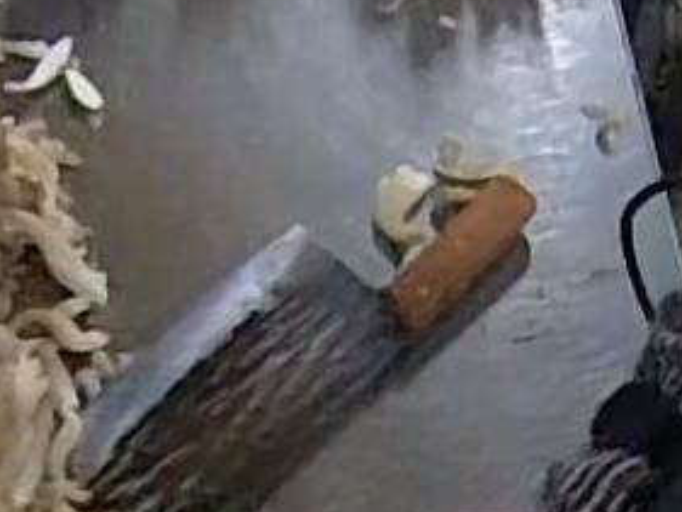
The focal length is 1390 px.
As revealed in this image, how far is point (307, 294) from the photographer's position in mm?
795

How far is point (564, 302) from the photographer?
0.80 m

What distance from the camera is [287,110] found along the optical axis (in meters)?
0.90

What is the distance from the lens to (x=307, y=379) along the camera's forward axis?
0.76 meters

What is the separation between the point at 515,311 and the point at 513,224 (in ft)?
0.20

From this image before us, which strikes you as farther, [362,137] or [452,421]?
[362,137]

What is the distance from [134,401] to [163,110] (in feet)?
0.74

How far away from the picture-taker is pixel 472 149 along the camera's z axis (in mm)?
870

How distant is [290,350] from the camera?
77.3cm

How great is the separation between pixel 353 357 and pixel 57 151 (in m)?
0.24

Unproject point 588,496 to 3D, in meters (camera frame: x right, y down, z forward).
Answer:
(0.079, 0.077, 0.446)

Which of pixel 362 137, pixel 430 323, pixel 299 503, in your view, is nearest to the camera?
pixel 299 503

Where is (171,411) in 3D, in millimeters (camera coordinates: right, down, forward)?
(-91, 83, 754)

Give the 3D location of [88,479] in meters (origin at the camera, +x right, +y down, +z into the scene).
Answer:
(-0.130, 0.115, 0.727)

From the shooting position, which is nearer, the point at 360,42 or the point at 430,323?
the point at 430,323

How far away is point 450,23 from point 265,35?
0.413 feet

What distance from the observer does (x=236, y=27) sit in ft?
3.10

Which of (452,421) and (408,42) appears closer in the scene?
(452,421)

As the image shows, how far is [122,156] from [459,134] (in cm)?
21.2

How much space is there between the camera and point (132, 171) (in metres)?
0.86

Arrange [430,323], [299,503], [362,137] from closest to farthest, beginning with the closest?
[299,503]
[430,323]
[362,137]

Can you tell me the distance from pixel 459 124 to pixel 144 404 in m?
0.28

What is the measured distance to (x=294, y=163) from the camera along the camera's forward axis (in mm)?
879
